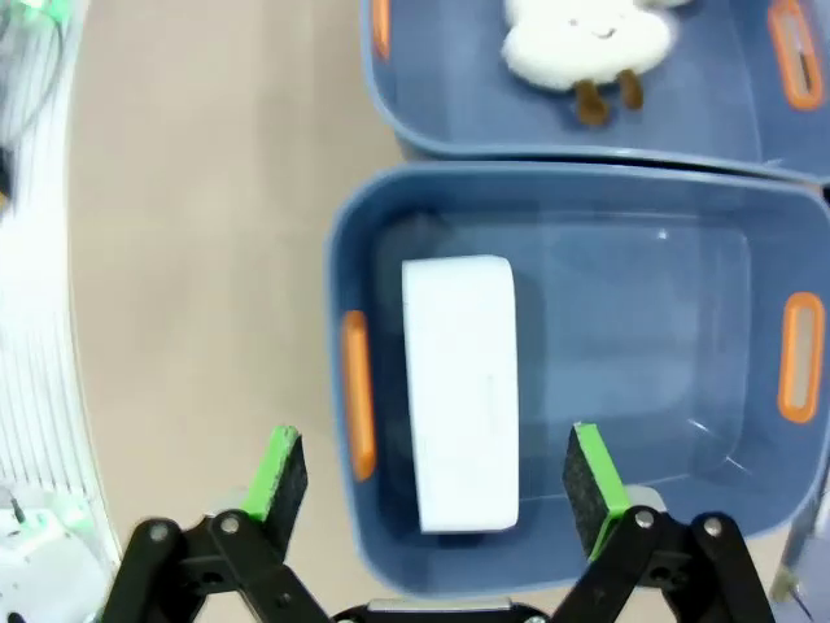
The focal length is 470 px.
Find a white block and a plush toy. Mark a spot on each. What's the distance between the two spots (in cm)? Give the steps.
White block: at (459, 299), depth ≈ 20.3 cm
Plush toy: at (580, 46), depth ≈ 21.8 cm
Gap across the image ≈ 15.9 cm
Depth gap = 21.8 - 20.3 = 1.5 cm
Distance = sqrt(gap across the image^2 + depth gap^2) = sqrt(15.9^2 + 1.5^2) = 16.0 cm
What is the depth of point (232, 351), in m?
0.29
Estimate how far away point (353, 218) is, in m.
0.20
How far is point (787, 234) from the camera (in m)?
0.23
